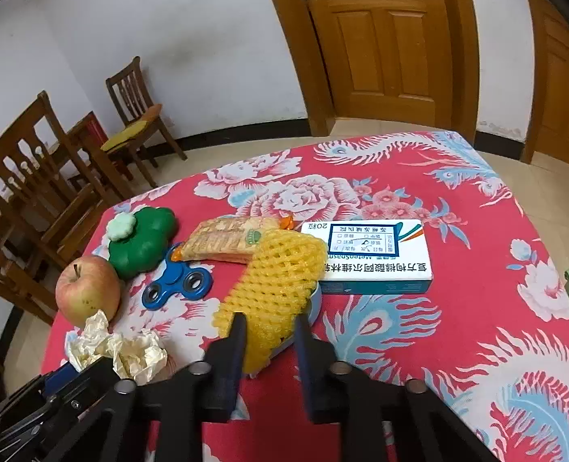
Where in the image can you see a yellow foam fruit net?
(279, 274)

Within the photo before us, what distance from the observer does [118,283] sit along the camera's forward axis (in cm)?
19.7

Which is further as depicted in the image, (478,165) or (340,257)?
(478,165)

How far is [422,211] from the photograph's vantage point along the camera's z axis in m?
0.19

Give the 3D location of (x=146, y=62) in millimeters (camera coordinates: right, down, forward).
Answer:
(-933, -1228, 1274)

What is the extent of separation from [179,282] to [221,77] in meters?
1.53

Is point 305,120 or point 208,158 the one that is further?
point 208,158

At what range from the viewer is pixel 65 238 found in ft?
2.31

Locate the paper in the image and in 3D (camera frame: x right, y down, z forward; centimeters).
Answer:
(133, 351), at (-8.9, 6.9, 11.5)

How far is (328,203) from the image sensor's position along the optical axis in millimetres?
222

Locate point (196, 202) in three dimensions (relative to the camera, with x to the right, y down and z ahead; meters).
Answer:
(-0.104, -0.035, 0.284)

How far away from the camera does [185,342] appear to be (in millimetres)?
162

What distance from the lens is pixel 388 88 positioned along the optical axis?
1.26 meters

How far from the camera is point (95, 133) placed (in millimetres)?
1518

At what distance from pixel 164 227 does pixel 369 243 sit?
0.19 meters

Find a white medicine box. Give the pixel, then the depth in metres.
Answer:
[376,258], 0.149 metres

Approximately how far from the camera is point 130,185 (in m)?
1.81

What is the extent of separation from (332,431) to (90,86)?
269.3 cm

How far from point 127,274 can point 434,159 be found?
346 millimetres

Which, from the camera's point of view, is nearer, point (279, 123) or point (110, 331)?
point (110, 331)
